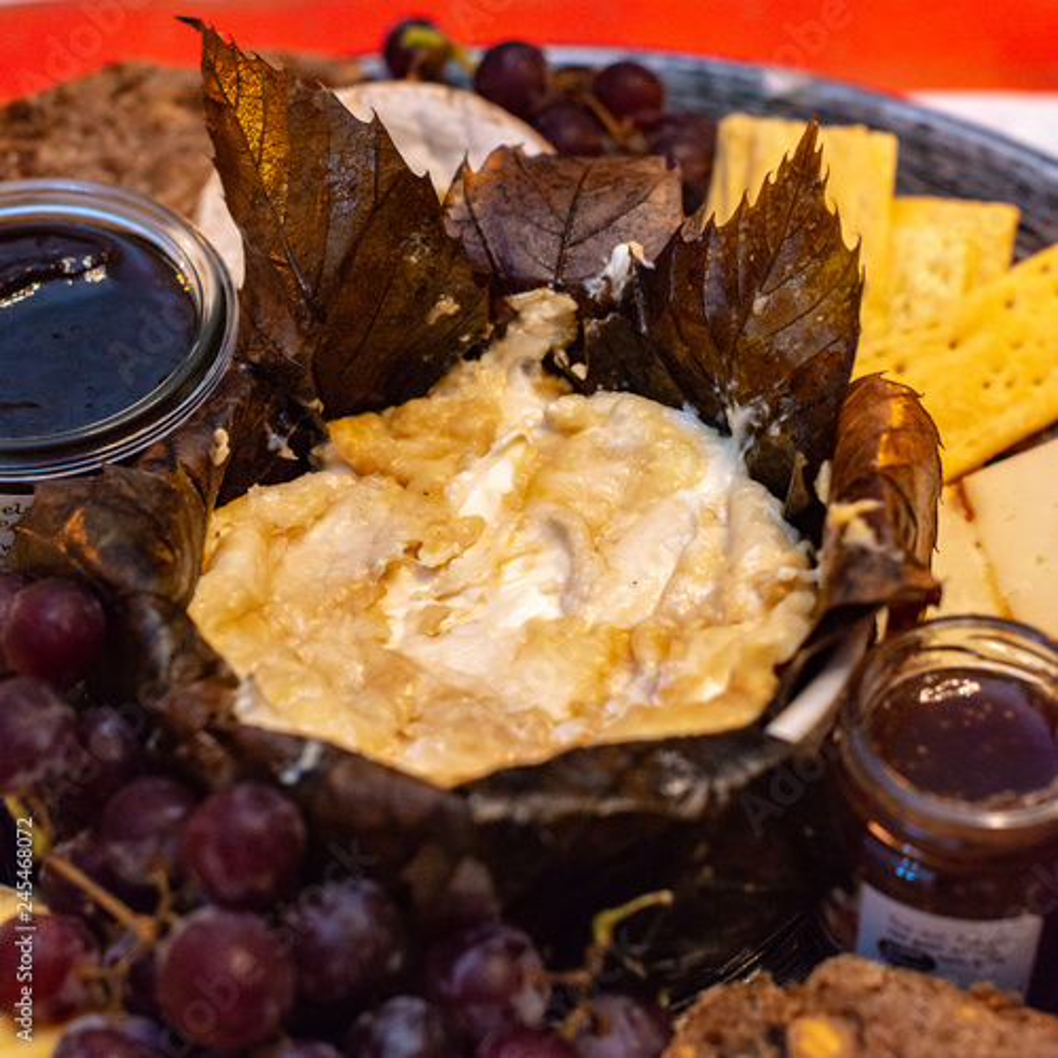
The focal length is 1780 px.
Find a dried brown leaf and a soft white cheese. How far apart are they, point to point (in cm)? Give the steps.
Dried brown leaf: pixel (559, 216), depth ≈ 33.8 cm
Soft white cheese: pixel (508, 574), depth ≈ 30.8 cm
Gap in the image plane ≈ 6.8 cm
Depth gap = 33.8 − 30.8 = 3.0 cm
Straight-line distance = √(gap in the image plane² + depth gap²) = √(6.8² + 3.0²) = 7.4 cm
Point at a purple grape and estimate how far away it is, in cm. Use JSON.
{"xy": [246, 845], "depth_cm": 26.1}
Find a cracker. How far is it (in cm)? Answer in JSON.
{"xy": [845, 185], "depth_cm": 39.2}
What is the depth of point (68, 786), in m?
0.277
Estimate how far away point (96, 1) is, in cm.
54.5
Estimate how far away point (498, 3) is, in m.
0.548
